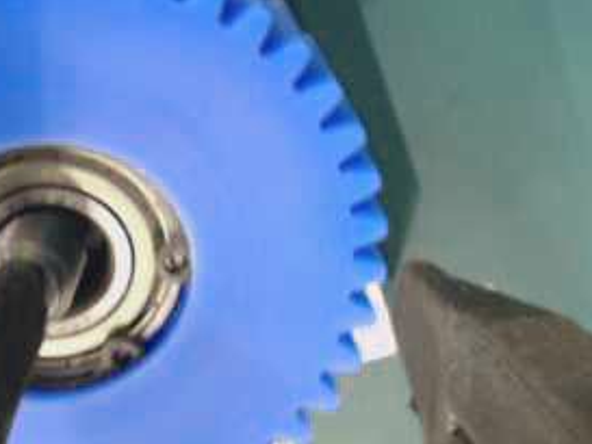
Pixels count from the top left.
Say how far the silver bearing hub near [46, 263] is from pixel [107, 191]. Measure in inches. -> 0.5
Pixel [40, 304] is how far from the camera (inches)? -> 6.3
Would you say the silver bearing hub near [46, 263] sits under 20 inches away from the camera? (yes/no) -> yes
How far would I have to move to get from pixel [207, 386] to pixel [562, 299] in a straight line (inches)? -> 3.6
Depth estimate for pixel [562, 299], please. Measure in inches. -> 9.9
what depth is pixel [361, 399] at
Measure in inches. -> 10.2
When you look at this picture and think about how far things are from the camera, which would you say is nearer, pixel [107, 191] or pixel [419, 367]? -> pixel [419, 367]
